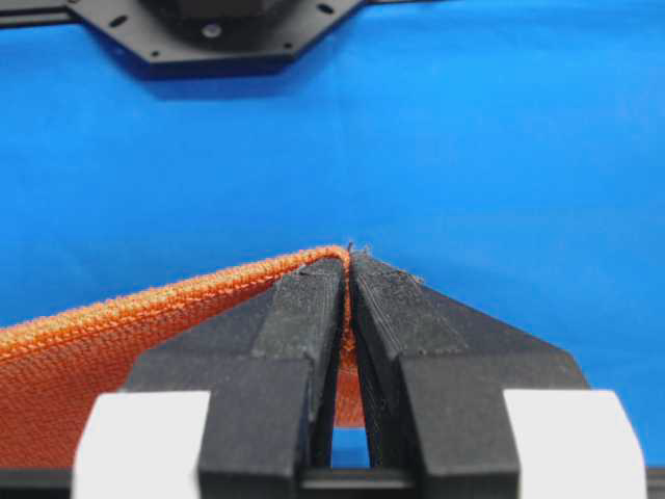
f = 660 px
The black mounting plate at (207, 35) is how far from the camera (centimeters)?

38.7 cm

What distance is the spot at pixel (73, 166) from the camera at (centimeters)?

35.9 cm

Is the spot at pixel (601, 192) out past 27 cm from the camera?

yes

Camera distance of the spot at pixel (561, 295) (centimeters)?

31.4 cm

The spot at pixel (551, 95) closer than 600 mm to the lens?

yes

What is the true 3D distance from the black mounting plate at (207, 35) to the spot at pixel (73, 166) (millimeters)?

108 mm

